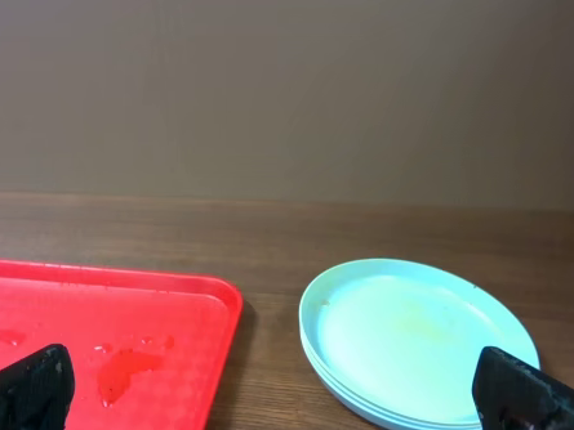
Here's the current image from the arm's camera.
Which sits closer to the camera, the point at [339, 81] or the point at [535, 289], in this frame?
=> point at [535, 289]
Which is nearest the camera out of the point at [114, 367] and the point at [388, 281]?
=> point at [114, 367]
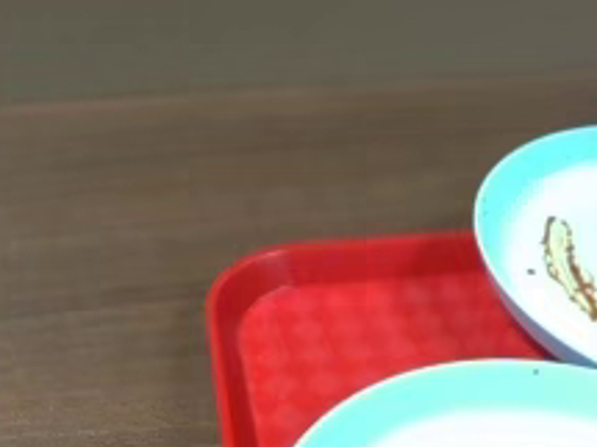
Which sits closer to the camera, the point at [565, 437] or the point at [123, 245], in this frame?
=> point at [565, 437]
